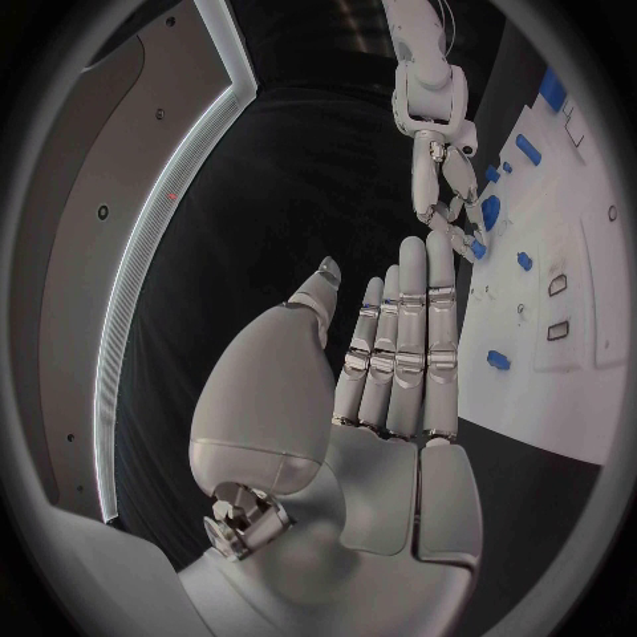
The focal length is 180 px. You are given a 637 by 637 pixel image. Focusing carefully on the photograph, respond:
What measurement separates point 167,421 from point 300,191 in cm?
108.2

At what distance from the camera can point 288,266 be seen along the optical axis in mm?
665

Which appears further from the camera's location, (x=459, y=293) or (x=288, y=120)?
(x=288, y=120)

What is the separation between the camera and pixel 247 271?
0.698 metres

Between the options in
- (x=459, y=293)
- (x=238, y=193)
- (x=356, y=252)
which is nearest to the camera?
(x=459, y=293)

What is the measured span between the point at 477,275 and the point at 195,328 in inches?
37.84

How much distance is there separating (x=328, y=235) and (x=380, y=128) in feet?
1.783

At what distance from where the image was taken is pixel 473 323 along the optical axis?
0.733 feet

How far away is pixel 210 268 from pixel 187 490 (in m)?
0.868

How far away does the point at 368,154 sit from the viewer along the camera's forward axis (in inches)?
25.54

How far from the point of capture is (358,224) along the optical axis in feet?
2.060

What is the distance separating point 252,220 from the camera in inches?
28.82

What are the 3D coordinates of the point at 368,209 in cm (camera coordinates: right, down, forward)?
(17.7, -33.9, 62.6)

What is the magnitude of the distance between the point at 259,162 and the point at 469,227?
95.7 cm

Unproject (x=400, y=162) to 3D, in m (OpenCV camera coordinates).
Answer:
(0.331, -0.534, 0.612)

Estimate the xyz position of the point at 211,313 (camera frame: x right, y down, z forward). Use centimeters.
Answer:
(-47.4, -2.4, 70.3)

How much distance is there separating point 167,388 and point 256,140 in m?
1.197

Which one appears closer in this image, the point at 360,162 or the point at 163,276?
the point at 360,162

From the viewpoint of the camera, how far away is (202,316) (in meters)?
0.711

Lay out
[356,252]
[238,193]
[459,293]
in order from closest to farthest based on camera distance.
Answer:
[459,293], [356,252], [238,193]

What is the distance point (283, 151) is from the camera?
76.0cm

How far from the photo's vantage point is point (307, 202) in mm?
684

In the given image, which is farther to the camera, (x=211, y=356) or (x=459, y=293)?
(x=211, y=356)
